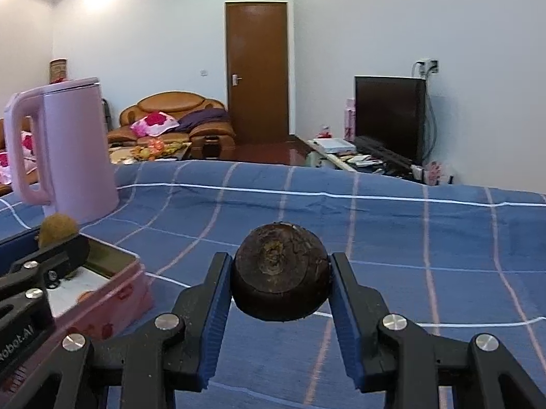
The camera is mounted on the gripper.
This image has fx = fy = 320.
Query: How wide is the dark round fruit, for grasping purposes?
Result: ~35 millimeters
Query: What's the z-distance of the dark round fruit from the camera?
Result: ~106 millimeters
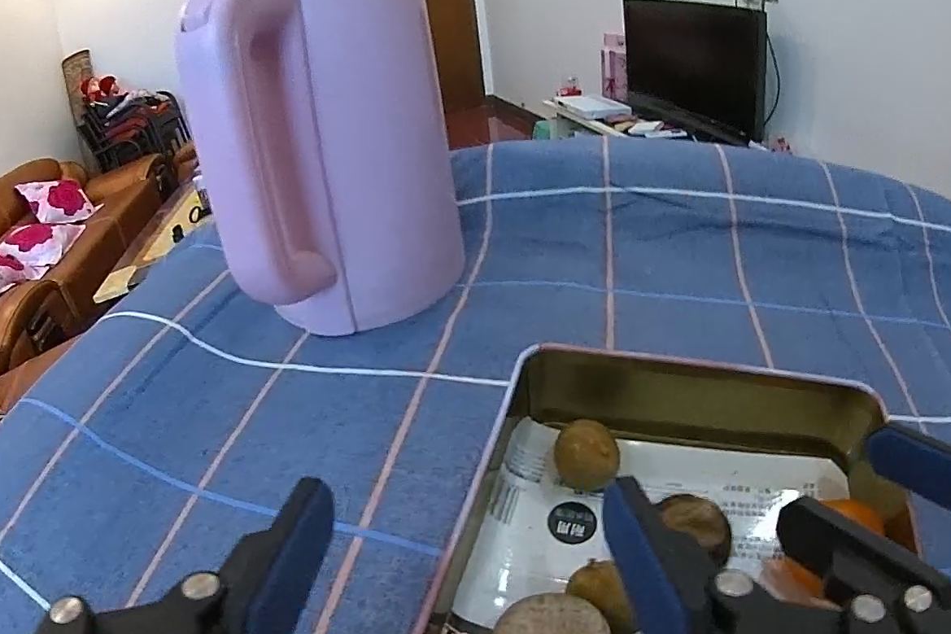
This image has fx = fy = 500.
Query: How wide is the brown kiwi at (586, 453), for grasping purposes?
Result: ~25 millimeters
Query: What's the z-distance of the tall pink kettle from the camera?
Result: ~192 millimeters
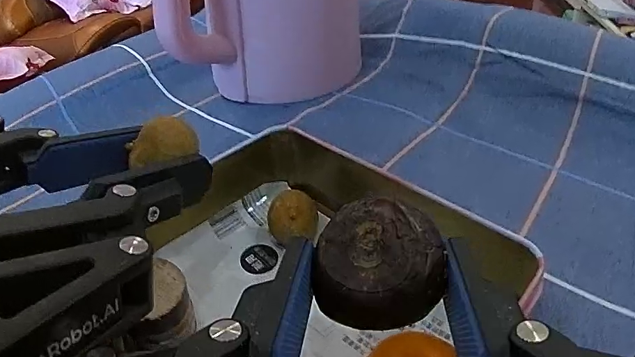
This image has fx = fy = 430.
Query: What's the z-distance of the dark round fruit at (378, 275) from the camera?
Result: ~105 millimeters
